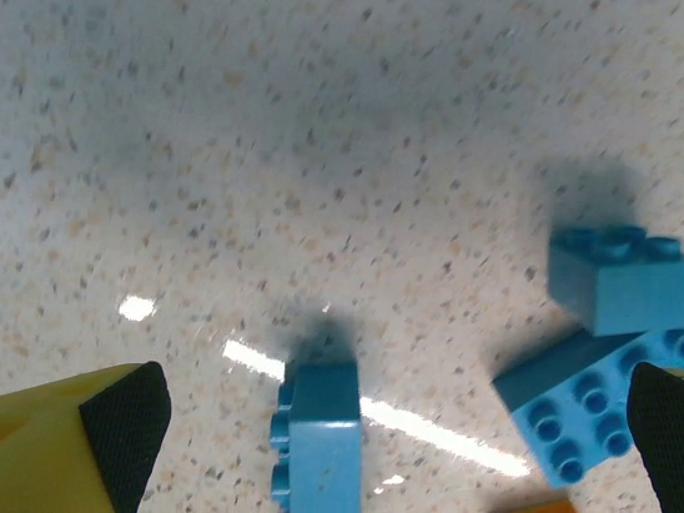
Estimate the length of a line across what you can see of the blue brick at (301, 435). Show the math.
Physical span ≈ 2.5 cm
Edge pixels: (270, 435), (361, 435)
Apparent span = 361 − 270 = 91 px
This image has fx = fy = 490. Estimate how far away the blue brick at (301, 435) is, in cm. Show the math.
Depth = focal length × physical span / apparent span = 490 × 2.5 / 91 = 13.5 cm
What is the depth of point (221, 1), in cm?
13.7
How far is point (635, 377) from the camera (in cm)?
9.1
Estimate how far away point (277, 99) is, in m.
0.142
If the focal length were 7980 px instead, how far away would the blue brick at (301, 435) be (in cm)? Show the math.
Depth = focal length × physical span / apparent span = 7980 × 2.5 / 91 = 219.2 cm
